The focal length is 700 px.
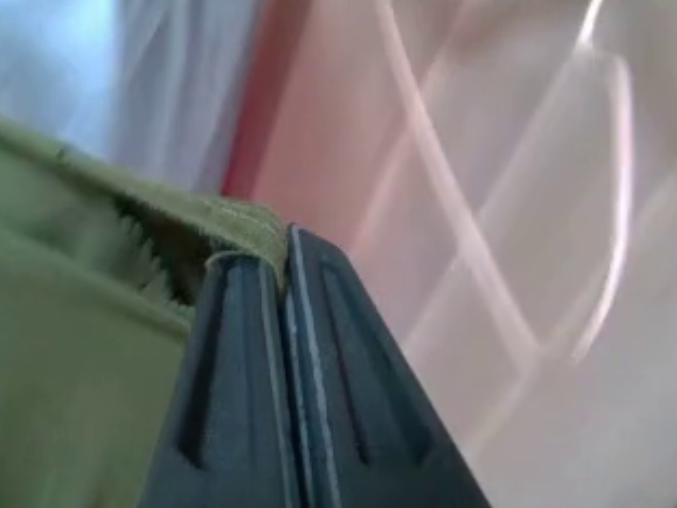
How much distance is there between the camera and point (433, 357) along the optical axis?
64.6 cm

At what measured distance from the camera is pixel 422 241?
1.960 ft

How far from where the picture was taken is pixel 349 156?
0.581m

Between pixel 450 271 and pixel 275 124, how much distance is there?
191mm

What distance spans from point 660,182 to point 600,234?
5.4cm

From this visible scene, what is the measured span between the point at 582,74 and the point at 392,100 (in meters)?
0.130

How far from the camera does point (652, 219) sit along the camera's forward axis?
1.750 ft

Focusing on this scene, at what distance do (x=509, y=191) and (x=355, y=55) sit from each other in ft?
0.509

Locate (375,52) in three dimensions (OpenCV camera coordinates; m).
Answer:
(0.025, -0.149, 0.537)

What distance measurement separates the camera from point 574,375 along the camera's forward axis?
0.605 meters

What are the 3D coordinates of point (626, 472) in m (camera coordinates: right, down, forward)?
(0.239, 0.185, 0.628)

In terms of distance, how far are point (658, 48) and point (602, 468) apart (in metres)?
0.348

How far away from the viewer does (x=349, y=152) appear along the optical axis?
580mm

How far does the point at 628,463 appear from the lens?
2.047ft

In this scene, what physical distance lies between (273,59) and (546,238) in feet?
0.837

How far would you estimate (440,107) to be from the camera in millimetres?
544

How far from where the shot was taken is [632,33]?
488mm

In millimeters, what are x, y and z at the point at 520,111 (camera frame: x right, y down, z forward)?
(126, -101, 529)
